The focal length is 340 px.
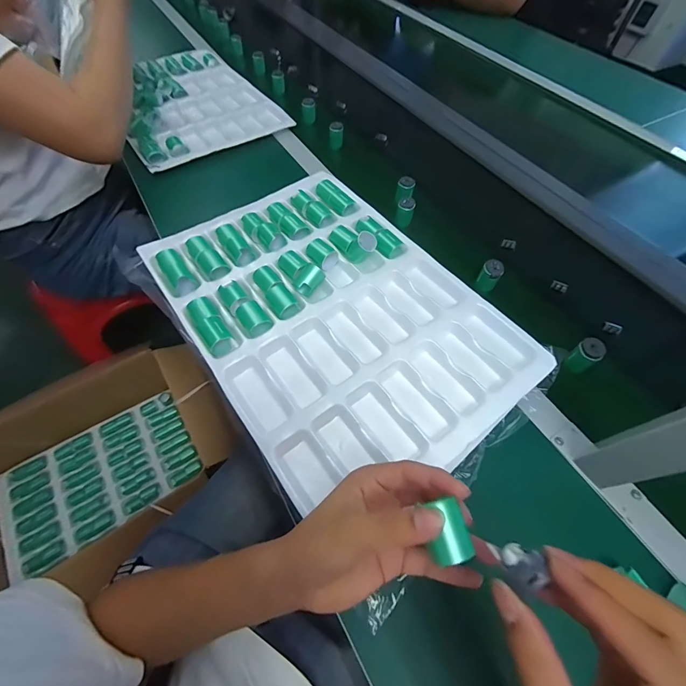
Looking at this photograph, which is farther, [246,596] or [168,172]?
[168,172]

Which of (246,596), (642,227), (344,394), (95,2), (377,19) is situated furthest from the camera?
(377,19)

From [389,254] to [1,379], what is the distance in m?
1.693

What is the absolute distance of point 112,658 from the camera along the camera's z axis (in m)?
0.271

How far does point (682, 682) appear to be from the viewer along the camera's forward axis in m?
0.138

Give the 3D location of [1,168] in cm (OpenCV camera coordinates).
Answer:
(-56.7, -28.9, 56.1)

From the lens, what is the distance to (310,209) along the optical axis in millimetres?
503

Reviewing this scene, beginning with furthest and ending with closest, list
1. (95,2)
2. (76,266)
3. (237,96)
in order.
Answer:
(237,96), (76,266), (95,2)

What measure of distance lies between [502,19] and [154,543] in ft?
5.837

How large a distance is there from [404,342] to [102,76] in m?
0.657

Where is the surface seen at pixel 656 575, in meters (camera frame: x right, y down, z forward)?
(0.311, 0.231, 0.335)

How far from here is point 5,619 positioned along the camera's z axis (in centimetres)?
26.8

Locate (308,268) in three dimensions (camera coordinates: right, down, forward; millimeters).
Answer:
(-44, -94, 430)

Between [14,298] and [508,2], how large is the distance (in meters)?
2.038

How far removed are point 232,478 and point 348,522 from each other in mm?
311

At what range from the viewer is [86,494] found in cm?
83.0

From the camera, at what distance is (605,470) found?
0.352m

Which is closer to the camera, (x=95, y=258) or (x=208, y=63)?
(x=95, y=258)

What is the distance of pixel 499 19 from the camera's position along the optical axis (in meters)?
1.189

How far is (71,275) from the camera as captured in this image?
2.367 ft

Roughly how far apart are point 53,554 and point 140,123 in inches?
37.39

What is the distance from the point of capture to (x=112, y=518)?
79.9 cm
